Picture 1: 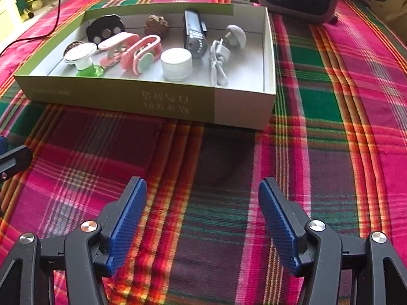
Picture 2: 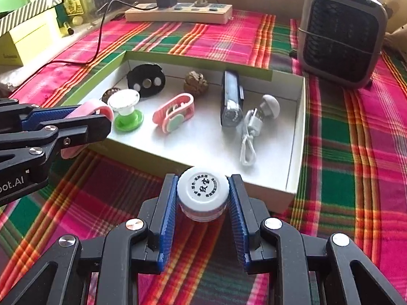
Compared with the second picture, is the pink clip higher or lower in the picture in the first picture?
Higher.
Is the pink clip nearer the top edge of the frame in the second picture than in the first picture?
No.
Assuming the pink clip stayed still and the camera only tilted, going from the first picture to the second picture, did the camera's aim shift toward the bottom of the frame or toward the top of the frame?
Toward the top of the frame.
